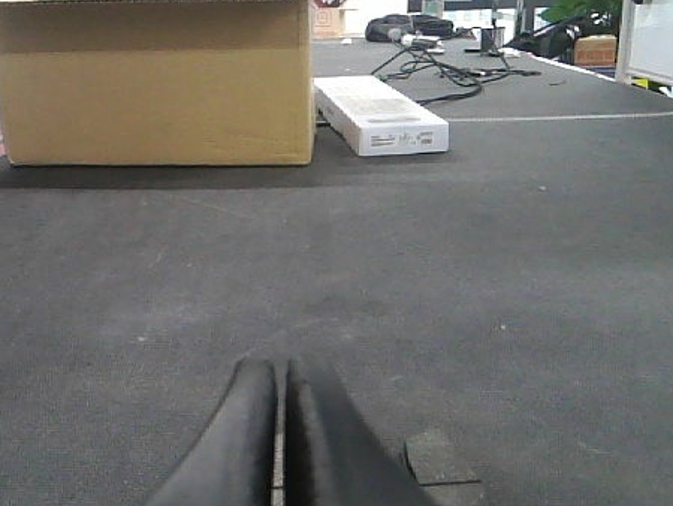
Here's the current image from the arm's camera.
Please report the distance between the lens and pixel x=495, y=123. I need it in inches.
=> 53.8
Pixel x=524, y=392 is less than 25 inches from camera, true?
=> yes
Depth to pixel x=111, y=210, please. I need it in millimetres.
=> 881
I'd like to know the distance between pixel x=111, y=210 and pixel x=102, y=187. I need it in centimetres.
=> 11.3
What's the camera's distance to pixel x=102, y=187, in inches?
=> 38.5
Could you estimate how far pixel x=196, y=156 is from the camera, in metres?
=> 1.069
